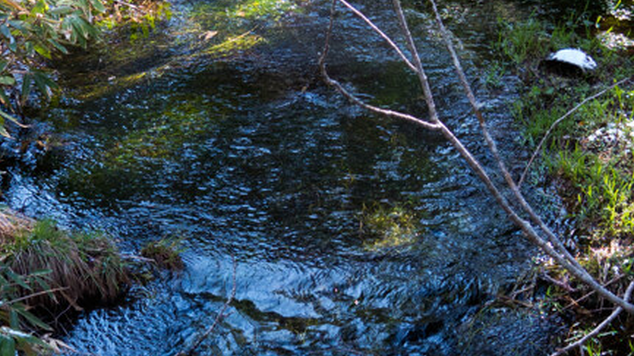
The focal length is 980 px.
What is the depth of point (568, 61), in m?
5.44
